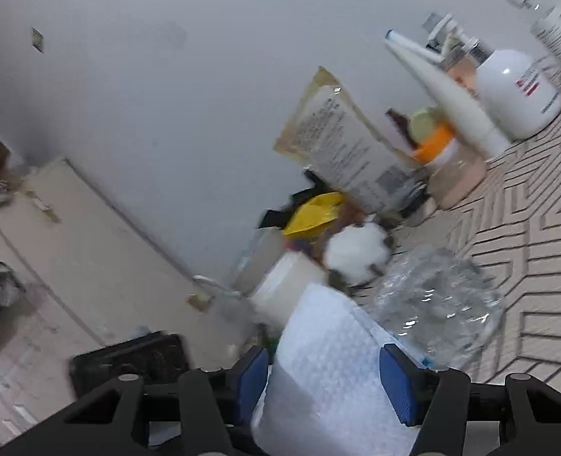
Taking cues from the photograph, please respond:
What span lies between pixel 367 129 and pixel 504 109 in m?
0.188

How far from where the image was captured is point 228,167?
0.828 metres

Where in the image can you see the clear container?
(434, 302)

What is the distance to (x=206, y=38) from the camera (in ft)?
2.121

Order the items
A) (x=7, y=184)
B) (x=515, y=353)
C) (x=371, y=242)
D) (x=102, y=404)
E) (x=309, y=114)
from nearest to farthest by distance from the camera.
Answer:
(x=102, y=404) < (x=515, y=353) < (x=371, y=242) < (x=309, y=114) < (x=7, y=184)

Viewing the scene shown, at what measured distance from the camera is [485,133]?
34.1 centimetres

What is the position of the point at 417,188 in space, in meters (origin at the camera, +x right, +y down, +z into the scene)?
(0.166, -0.051, 0.433)

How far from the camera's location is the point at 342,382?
123 mm

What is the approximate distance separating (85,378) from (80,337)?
0.964 meters

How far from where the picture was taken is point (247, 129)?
2.414 ft

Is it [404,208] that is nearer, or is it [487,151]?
[487,151]

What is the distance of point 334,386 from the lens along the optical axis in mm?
123

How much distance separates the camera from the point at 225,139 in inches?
30.70

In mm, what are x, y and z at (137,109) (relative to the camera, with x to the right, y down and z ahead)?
(-364, -304, 869)

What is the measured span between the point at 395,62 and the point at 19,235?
119.0 centimetres

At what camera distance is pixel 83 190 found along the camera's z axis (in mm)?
1224

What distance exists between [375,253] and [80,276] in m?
0.990

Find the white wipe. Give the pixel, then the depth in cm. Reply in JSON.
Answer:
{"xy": [328, 373], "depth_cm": 12.6}

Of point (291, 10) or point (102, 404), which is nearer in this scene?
point (102, 404)
